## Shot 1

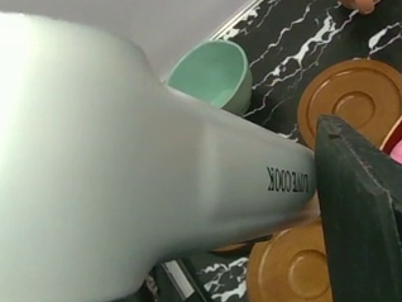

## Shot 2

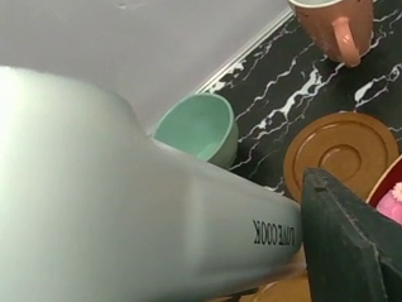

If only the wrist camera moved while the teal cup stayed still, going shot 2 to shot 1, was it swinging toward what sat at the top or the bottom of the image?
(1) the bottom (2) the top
(1) the bottom
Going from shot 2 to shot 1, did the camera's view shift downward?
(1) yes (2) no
(1) yes
